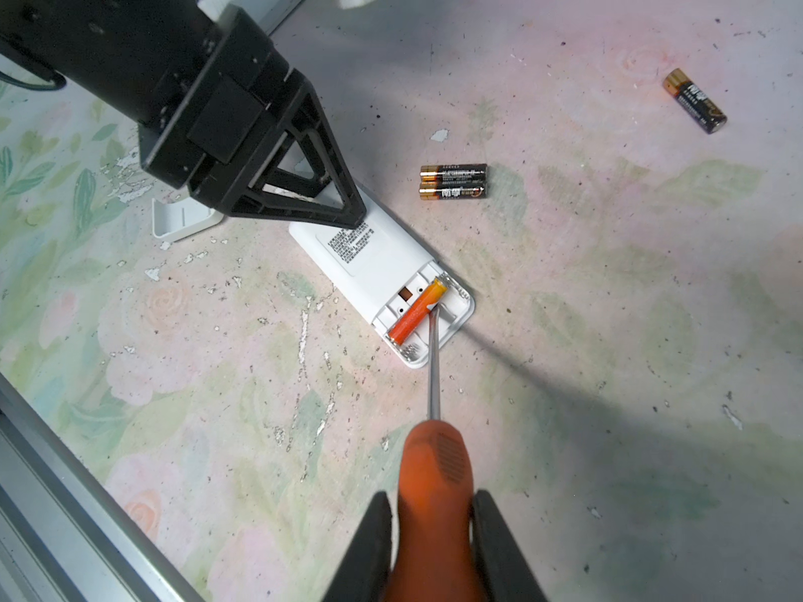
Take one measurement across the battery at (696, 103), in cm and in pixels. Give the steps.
Physical size ≈ 4.4 cm
Edge pixels: (668, 75), (720, 128)
Size in pixels = √((720 - 668)² + (128 - 75)²) = 74 px
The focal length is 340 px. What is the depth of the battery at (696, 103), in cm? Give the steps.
Distance from the camera = focal length × physical size / size in pixels = 340 × 4.4 / 74 = 20.2 cm
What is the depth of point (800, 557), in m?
0.147
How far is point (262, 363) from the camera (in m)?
0.221
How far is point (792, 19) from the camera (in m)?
0.213
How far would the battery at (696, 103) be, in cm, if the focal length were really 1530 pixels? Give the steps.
Distance from the camera = focal length × physical size / size in pixels = 1530 × 4.4 / 74 = 91.0 cm
